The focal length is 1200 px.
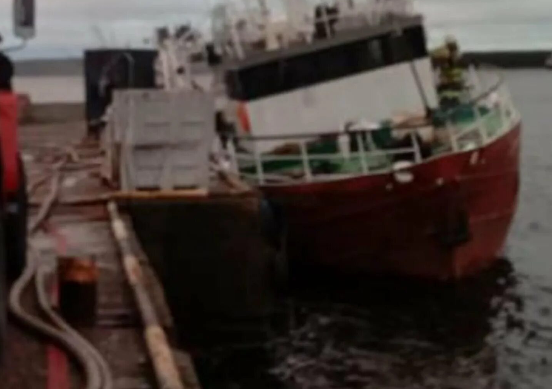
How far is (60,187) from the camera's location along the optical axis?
18.3 meters

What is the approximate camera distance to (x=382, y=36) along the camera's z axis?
71.9 ft

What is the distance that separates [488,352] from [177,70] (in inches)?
528

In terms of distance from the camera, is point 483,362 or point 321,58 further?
point 321,58

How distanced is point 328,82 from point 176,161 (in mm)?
6207

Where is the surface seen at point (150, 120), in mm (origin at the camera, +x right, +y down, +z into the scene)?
(-1705, -1007, 16247)

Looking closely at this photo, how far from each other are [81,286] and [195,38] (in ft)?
71.6

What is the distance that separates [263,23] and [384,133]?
4275 millimetres

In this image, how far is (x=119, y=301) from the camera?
408 inches

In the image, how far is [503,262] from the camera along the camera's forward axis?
23486 mm

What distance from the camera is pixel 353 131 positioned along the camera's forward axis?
19.5 m

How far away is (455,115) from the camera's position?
21381mm

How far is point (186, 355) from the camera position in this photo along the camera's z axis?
8350 millimetres

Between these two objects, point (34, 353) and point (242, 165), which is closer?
point (34, 353)

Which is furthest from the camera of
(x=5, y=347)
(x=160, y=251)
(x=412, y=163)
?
(x=412, y=163)

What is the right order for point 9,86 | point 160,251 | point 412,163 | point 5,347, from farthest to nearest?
point 412,163 → point 160,251 → point 9,86 → point 5,347

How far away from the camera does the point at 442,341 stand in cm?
1740

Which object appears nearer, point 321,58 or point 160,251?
point 160,251

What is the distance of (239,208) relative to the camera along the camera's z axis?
1584cm

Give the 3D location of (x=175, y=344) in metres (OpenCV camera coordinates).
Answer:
(-0.78, 1.16, 9.46)

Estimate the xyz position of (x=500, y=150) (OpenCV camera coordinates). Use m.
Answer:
(3.76, -0.74, 19.97)

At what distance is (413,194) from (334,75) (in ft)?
12.5

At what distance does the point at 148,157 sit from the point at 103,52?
59.1 ft
